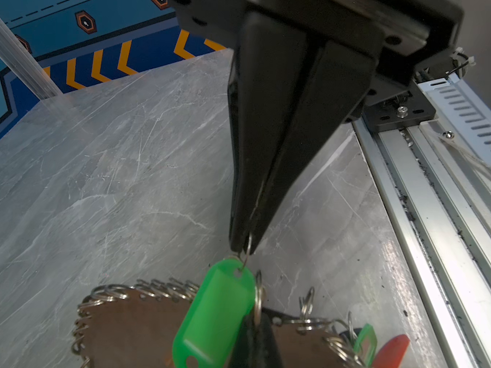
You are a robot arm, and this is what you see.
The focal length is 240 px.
Prompt: how much sideways and how much vertical for the gripper to target the green tag seen at (224, 299)
In centimetres, please.
Response: 1.1 cm to the left, 1.0 cm up

